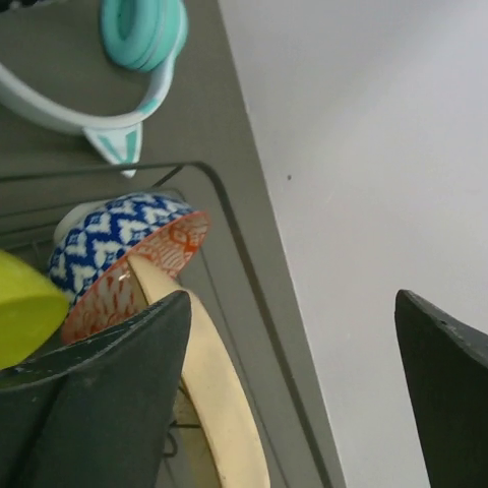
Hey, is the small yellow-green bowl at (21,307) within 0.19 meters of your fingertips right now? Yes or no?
yes
